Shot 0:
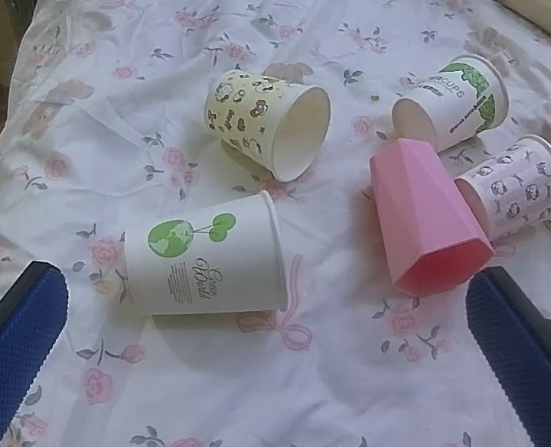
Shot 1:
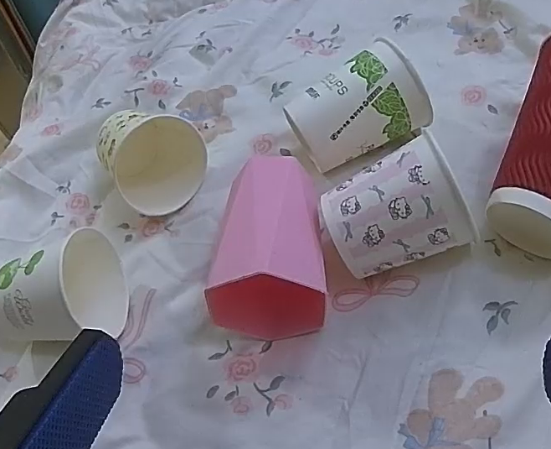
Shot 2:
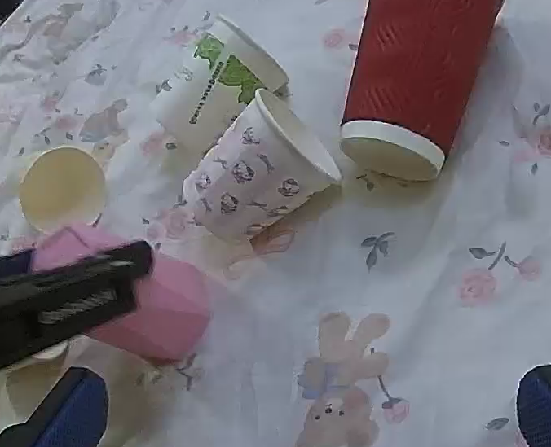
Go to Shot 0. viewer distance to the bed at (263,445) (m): 0.238
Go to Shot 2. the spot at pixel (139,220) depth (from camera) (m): 0.360
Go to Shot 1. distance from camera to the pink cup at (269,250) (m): 0.258
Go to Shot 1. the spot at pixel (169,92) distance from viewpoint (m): 0.440
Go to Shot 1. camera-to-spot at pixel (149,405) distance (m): 0.287
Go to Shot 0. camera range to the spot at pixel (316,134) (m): 0.343
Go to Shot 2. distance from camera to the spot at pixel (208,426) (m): 0.265
